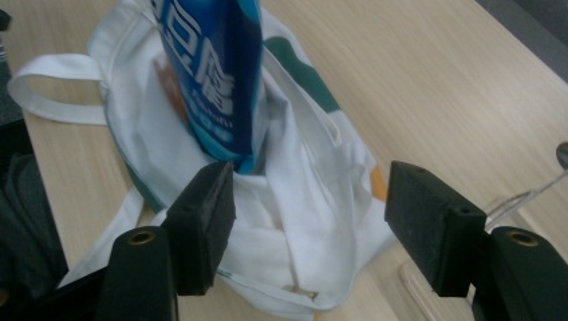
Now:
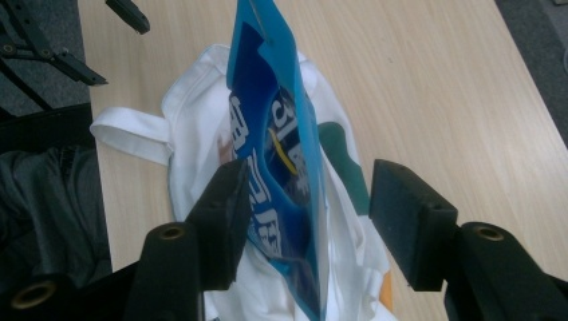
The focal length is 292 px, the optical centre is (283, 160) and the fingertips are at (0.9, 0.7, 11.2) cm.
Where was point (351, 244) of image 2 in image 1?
[324, 132]
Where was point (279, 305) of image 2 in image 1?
[263, 224]
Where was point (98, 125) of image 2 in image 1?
[17, 77]
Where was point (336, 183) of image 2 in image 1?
[293, 85]
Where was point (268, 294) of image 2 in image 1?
[248, 215]
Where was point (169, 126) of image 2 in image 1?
[99, 64]
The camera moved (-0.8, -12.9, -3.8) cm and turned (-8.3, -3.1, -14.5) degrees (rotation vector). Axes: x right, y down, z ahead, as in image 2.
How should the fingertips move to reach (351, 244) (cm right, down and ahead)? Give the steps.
Same point in image 1: (324, 132)
Lens distortion: small
Corrected for the turn = (324, 132) rotated by (8.3, 3.1, 14.5) degrees = (353, 102)
Shift in y = 102 - 244 = -142 px
Pixels from centre = 102 - 160 = -58 px
Depth = (focal length * move down - pixels from centre * move ahead) / shift = (292 * (-12.9) - (-58) * (-3.8)) / (-142) = (-3766.8 - 220.4) / (-142) = -3987.2 / (-142) = 28.1 cm
Right of the camera = (x - centre x) * depth / focal length = (351 - 283) * 28.1 / 292 = 6.5 cm
Down from the camera = (y - centre y) * depth / focal length = (244 - 160) * 28.1 / 292 = 8.1 cm
From the fingertips = (right, down, depth) - fingertips = (6.5, 8.1, 28.1) - (0.9, 0.7, 11.2) = (5.6, 7.4, 16.9) cm
Between the fingers? no
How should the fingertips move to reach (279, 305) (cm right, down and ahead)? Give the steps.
Same point in image 1: (263, 224)
Lens distortion: small
Corrected for the turn = (263, 224) rotated by (8.3, 3.1, 14.5) degrees = (269, 176)
Shift in y = 176 - 305 = -129 px
Pixels from centre = 176 - 160 = 16 px
Depth = (focal length * move down - pixels from centre * move ahead) / shift = (292 * (-12.9) - 16 * (-3.8)) / (-129) = (-3766.8 - (-60.8)) / (-129) = -3706 / (-129) = 28.7 cm
Right of the camera = (x - centre x) * depth / focal length = (279 - 283) * 28.7 / 292 = -0.4 cm
Down from the camera = (y - centre y) * depth / focal length = (305 - 160) * 28.7 / 292 = 14.3 cm
From the fingertips = (right, down, depth) - fingertips = (-0.4, 14.3, 28.7) - (0.9, 0.7, 11.2) = (-1.3, 13.6, 17.5) cm
Between the fingers? no
